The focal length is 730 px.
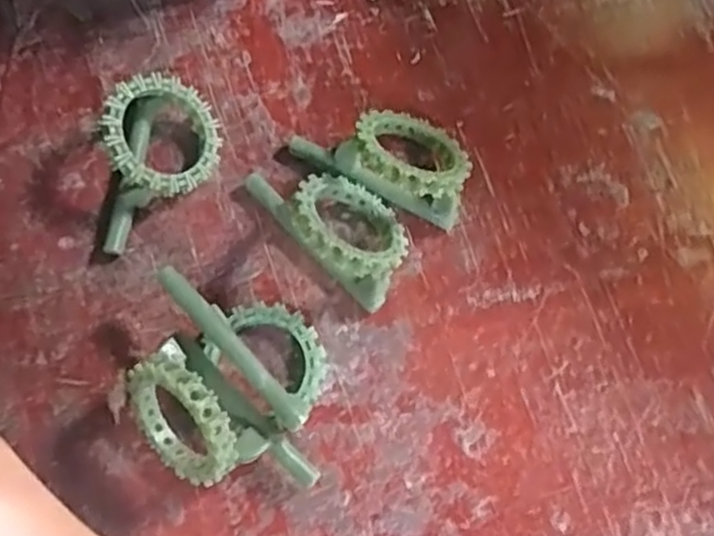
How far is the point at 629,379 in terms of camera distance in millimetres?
154

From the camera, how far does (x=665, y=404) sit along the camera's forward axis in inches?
5.99

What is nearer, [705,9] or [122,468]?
[122,468]

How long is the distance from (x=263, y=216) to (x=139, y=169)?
0.028m

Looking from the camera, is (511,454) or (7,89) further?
(7,89)

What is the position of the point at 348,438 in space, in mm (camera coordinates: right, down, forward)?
(-2, 35, 151)

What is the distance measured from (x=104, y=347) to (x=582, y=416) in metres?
0.101

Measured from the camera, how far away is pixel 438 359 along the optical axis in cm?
15.5

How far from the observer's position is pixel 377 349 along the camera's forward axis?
0.155 meters

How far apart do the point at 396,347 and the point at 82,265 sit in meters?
0.071

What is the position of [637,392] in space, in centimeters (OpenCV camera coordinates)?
(5.8, 2.6, 15.3)

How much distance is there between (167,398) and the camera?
0.151 metres

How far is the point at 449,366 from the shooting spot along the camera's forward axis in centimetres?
15.4

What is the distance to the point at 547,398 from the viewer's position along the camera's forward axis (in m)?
0.153

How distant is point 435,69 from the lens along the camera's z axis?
0.564ft

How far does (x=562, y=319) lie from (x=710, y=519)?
4.8cm

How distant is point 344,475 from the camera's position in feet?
0.489

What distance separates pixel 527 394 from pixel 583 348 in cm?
1.6

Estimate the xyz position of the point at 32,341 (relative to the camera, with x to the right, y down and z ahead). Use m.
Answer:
(-0.069, 0.016, 0.156)

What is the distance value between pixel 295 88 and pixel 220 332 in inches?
2.50
